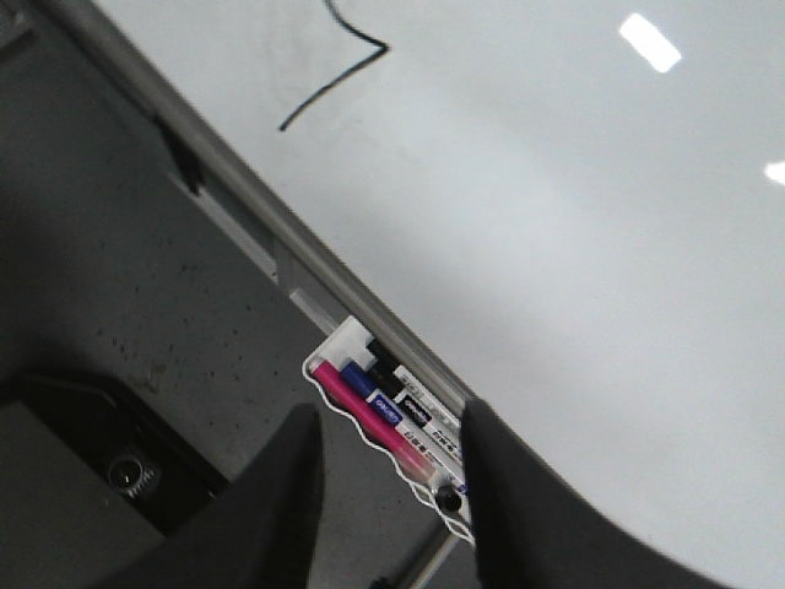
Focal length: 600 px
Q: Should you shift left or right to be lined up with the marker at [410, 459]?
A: right
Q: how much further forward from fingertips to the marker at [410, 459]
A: 11.8 in
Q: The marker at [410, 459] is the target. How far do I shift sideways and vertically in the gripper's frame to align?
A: 0.6 in to the right and 9.1 in down
